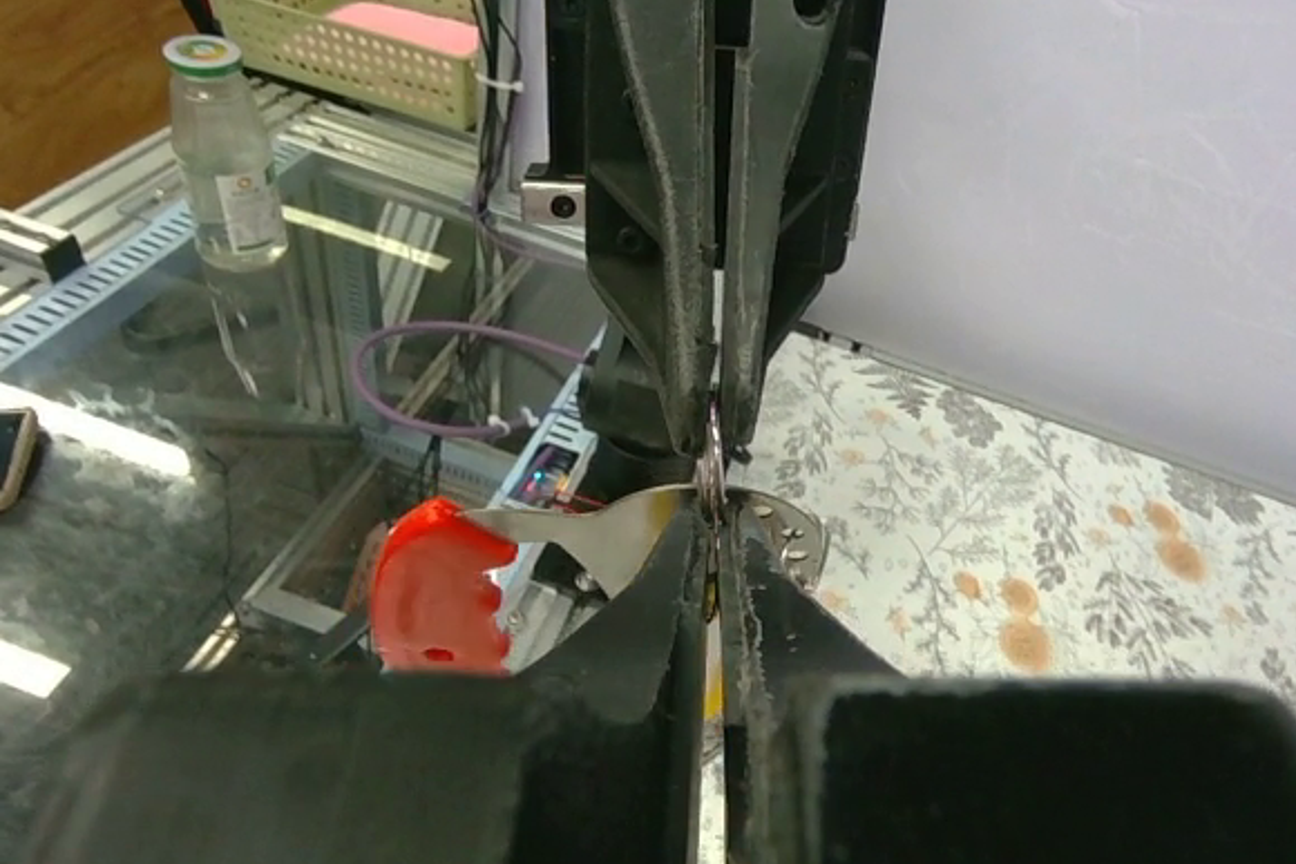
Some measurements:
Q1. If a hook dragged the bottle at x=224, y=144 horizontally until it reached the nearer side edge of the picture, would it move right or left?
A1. left

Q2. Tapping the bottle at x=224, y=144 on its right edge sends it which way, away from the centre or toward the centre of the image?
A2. away from the centre

